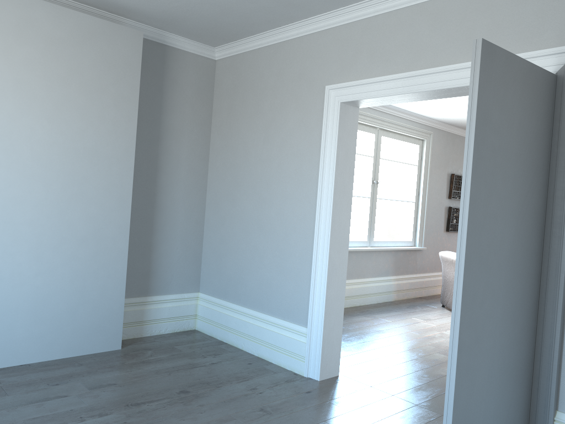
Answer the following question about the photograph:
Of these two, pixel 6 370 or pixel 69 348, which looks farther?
pixel 69 348

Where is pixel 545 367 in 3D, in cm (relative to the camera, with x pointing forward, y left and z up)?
(250, -135, -81)

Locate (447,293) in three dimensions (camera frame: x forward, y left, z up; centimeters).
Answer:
(670, -226, -116)

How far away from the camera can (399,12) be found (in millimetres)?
3279

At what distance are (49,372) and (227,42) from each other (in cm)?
310

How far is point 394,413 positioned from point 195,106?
317 centimetres

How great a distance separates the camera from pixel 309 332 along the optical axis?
12.1 ft

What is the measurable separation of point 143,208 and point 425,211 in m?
4.69

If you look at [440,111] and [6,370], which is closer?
[6,370]

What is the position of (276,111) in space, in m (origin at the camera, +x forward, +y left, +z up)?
(4.14, 0.05, 0.82)

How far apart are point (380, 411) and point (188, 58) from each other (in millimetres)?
3437

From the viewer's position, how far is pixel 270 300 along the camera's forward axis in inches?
161

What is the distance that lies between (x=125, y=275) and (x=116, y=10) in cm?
214

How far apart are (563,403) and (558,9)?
6.64ft

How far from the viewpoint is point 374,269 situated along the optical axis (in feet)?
22.4

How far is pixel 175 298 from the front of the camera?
4639 millimetres

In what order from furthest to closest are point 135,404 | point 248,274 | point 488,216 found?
point 248,274 > point 135,404 > point 488,216

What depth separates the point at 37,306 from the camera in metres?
3.56

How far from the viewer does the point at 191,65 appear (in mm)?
4631

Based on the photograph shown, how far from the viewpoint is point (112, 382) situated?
332 centimetres

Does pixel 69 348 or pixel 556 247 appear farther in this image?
pixel 69 348

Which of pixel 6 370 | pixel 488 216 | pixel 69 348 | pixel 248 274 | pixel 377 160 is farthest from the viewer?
pixel 377 160

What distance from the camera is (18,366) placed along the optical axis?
3.47 meters
